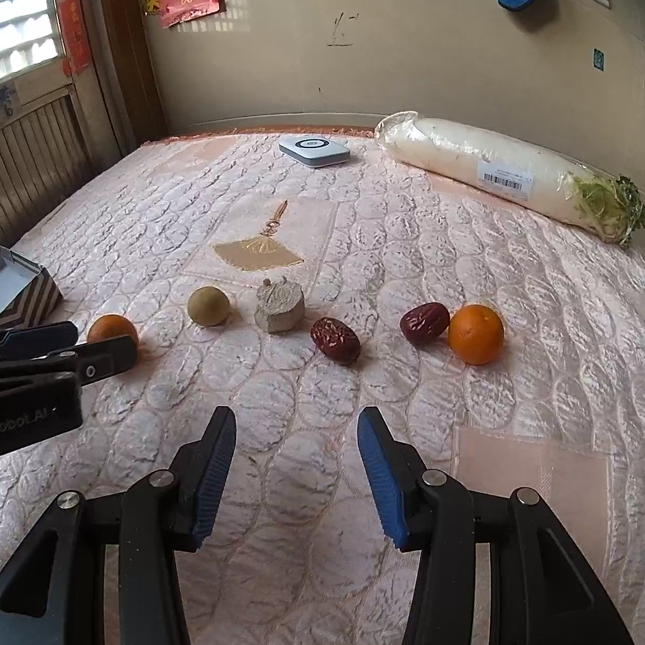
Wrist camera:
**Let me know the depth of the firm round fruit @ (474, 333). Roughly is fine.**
145 mm or so.

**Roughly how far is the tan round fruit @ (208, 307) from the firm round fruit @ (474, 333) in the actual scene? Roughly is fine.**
My estimate is 146 mm.

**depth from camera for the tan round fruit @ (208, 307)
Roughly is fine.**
Roughly 184 mm from the viewpoint.

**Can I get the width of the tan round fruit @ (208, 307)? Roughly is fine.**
The tan round fruit @ (208, 307): about 25 mm.

